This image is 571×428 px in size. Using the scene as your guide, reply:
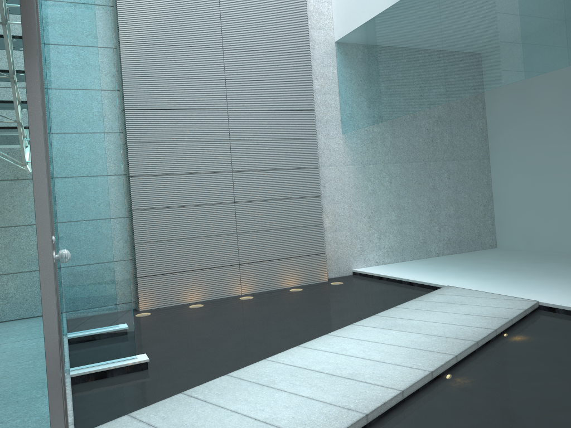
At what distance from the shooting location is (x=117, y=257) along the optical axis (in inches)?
112

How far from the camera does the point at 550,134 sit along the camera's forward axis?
5.84 m

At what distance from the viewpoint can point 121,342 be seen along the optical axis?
283 centimetres

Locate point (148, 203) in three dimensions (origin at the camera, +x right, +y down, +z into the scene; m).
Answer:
(-1.28, 0.06, 4.60)

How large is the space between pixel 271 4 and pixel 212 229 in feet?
8.03

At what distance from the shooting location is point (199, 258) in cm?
478

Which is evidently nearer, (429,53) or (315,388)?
(315,388)

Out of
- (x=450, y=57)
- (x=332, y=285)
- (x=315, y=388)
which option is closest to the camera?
(x=315, y=388)

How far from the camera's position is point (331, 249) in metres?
5.60

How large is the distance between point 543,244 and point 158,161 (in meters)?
4.64

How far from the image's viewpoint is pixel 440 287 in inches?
173

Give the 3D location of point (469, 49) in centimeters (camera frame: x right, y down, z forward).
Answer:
(146, -117, 392)

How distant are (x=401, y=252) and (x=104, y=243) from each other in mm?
4042

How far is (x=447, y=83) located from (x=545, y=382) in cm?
265

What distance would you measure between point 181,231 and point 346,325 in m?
1.98

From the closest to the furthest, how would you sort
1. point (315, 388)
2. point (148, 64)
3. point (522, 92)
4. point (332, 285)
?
point (315, 388) < point (148, 64) < point (332, 285) < point (522, 92)

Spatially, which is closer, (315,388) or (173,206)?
(315,388)

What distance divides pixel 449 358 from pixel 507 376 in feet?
0.88

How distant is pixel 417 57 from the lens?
448cm

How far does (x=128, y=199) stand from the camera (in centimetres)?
464

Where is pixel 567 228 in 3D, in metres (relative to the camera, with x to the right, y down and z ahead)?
(3.27, 0.36, 5.72)

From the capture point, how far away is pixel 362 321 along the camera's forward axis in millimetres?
3316

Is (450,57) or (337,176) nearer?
(450,57)
